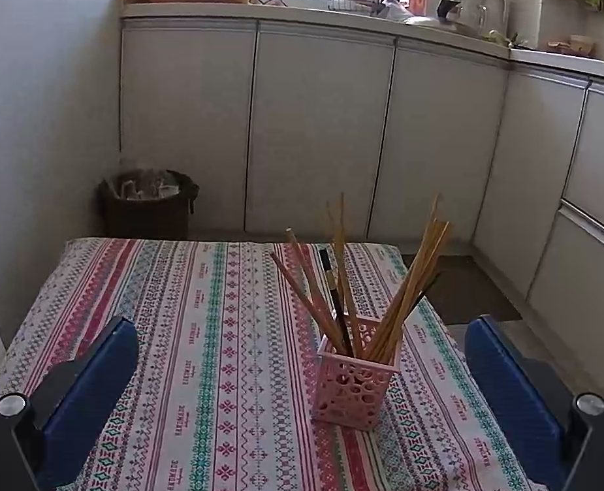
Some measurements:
depth to the dark waste bin seen at (148,203): 90.8 cm.
farther from viewpoint the surface at (428,149) vs the patterned tablecloth seen at (200,435): The surface at (428,149).
Euclidean distance the surface at (527,149) to the pink lattice holder seen at (348,391): 97.9 cm.
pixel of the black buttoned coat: No black buttoned coat in view.
